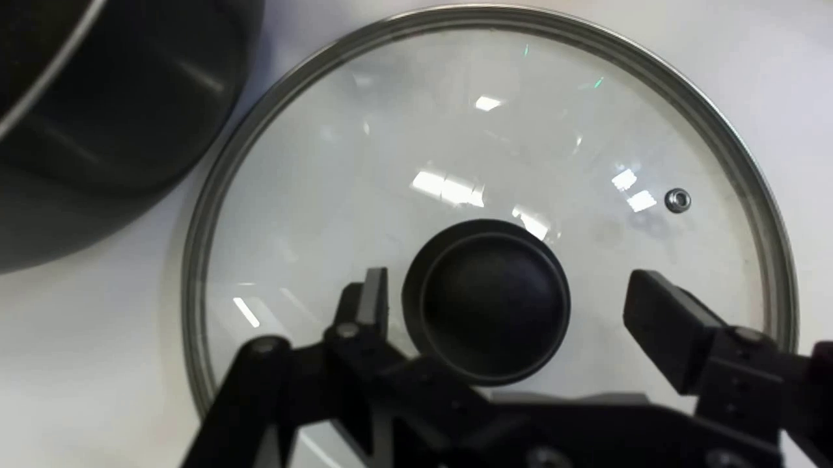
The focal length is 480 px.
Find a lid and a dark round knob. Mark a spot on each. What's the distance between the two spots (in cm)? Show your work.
Lid: at (478, 112), depth ≈ 21.8 cm
Dark round knob: at (484, 290), depth ≈ 16.2 cm
Gap in the image plane ≈ 7.5 cm
Depth gap = 21.8 − 16.2 = 5.6 cm
Distance = √(gap in the image plane² + depth gap²) = √(7.5² + 5.6²) = 9.4 cm
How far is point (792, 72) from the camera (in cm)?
21.3
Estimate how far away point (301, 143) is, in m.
0.222
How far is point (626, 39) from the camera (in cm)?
21.5
